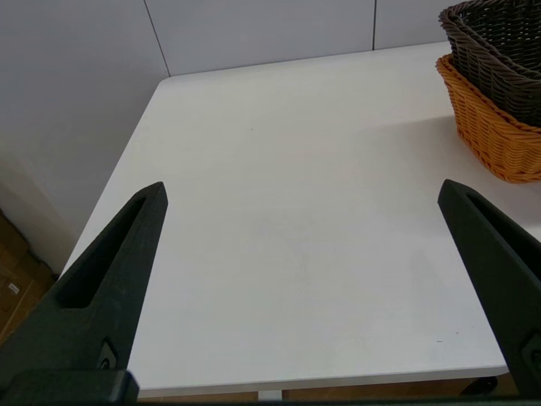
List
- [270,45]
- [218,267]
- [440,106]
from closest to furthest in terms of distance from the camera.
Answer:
1. [218,267]
2. [440,106]
3. [270,45]

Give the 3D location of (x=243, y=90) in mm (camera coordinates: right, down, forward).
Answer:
(-46, -192, 626)

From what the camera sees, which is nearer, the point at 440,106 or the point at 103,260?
the point at 103,260

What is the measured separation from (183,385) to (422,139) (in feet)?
1.303

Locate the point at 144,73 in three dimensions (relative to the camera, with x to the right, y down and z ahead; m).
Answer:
(-0.241, -0.247, 0.704)

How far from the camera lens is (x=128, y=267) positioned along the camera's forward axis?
8.6cm

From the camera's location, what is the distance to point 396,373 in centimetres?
26.7

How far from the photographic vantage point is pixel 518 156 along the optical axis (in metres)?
0.349

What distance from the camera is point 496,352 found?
268 millimetres

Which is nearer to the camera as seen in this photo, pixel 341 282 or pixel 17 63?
pixel 341 282

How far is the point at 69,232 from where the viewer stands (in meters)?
1.041

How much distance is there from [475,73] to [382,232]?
20.1 centimetres

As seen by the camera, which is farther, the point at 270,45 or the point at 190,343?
the point at 270,45

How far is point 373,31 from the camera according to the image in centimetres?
65.5

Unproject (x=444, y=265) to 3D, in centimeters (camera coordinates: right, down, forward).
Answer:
(16.1, 5.8, 32.9)

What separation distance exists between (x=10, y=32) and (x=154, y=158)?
404 mm

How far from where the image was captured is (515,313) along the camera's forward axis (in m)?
0.080

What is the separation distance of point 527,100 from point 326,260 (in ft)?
0.787

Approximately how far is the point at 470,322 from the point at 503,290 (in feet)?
0.796

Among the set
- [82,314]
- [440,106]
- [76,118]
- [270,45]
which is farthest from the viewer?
[76,118]

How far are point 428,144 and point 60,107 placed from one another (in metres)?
0.705

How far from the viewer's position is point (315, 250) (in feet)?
1.185

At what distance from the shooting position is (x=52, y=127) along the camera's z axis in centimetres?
78.6
